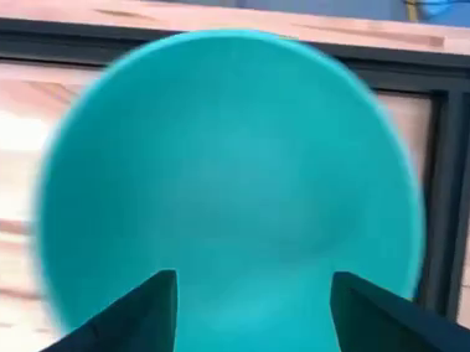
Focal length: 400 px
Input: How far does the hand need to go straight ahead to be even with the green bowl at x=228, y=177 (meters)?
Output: The green bowl at x=228, y=177 is 0.142 m ahead.
